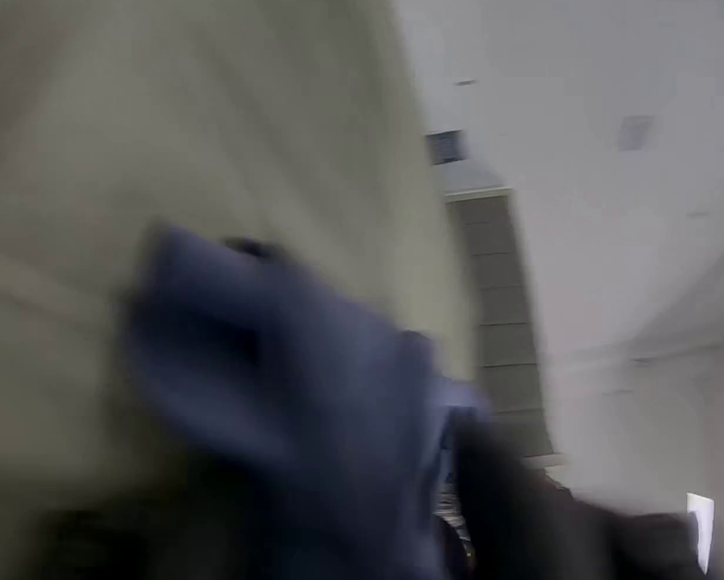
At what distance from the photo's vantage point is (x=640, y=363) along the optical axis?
2808mm

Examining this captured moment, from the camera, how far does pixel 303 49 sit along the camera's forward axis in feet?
0.497

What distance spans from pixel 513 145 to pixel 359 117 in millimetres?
1295

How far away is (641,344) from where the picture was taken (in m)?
2.796

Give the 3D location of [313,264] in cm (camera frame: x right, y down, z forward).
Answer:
(-2.2, -1.1, 14.8)

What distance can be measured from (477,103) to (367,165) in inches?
44.11

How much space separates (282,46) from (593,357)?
3.892 meters

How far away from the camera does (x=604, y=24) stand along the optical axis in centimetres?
67.4

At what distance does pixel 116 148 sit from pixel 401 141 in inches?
17.51

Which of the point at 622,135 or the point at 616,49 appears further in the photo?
the point at 622,135

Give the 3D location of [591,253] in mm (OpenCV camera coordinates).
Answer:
(1612, -236, 1976)

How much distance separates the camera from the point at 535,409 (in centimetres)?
102.2

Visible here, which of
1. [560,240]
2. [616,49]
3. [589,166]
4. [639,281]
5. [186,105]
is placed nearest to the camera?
[186,105]

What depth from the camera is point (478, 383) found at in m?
1.124

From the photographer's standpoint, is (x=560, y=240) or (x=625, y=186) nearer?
(x=625, y=186)

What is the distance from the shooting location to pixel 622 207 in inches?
59.68

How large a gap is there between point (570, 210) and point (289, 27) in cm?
193.2

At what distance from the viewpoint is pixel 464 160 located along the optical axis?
1.369m

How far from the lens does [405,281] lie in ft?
1.140

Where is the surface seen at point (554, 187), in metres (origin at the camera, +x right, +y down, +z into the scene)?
(0.980, -0.512, 1.459)

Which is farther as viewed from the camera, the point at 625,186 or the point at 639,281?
the point at 639,281

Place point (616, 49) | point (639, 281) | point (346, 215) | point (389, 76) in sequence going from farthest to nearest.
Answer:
point (639, 281) → point (616, 49) → point (389, 76) → point (346, 215)

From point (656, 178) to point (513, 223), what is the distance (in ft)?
3.192
